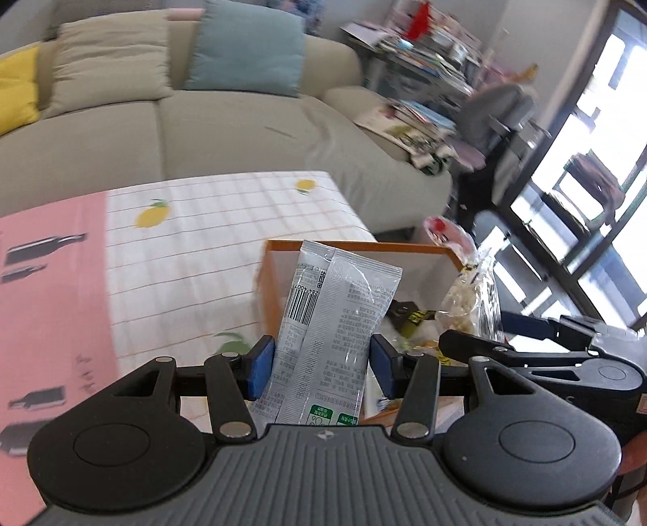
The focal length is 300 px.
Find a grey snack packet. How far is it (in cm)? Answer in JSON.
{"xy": [332, 324], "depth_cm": 14.8}
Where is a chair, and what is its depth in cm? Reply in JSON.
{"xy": [497, 109], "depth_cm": 100.5}
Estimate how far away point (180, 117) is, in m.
0.71
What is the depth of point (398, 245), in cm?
41.0
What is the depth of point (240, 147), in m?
0.68
